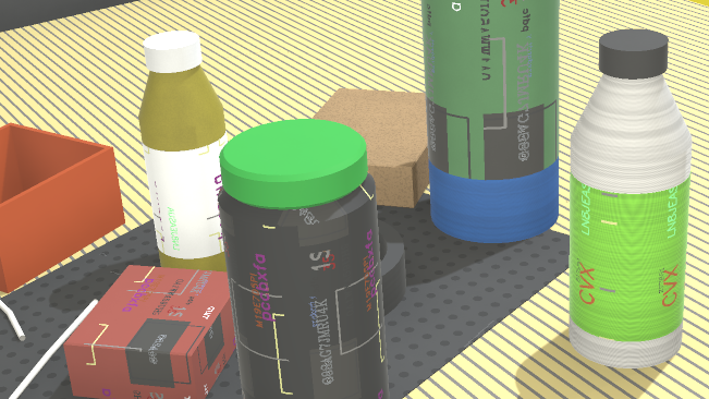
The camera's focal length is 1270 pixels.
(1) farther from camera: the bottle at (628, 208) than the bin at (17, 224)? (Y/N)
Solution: N
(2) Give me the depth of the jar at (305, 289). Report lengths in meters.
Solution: 0.509 m
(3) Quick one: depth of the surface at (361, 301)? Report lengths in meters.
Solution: 0.523 m
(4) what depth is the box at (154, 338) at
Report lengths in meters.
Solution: 0.601 m
